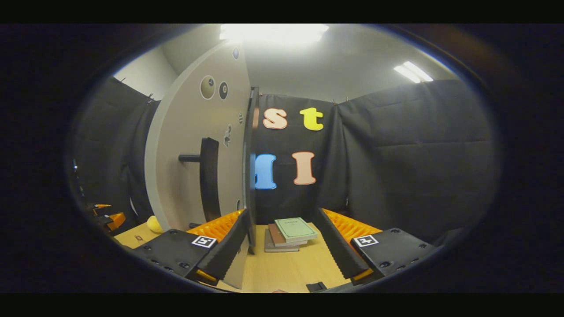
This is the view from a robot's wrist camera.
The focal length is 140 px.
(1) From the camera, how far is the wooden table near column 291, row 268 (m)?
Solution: It's about 0.464 m away.
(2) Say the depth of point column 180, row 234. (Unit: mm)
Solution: About 70 mm from the camera.
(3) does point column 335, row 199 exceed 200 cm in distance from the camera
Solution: No.
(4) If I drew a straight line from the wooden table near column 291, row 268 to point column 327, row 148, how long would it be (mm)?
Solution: Estimated: 914 mm.
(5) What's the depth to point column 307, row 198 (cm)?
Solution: Close to 99.3 cm.
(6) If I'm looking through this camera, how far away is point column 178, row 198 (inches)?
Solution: I'd estimate 5.3 in.
